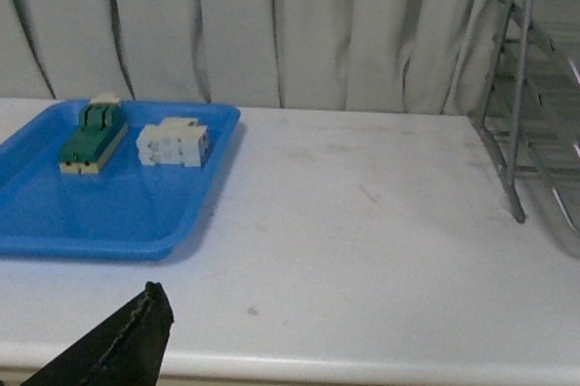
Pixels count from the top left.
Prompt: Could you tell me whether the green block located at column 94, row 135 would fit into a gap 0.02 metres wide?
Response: no

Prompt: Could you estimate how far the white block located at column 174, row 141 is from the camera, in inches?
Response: 25.2 inches

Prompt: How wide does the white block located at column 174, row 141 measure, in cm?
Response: 8.4 centimetres

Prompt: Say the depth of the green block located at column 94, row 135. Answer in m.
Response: 0.649 metres

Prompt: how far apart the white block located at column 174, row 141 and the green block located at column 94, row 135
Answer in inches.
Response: 3.9 inches

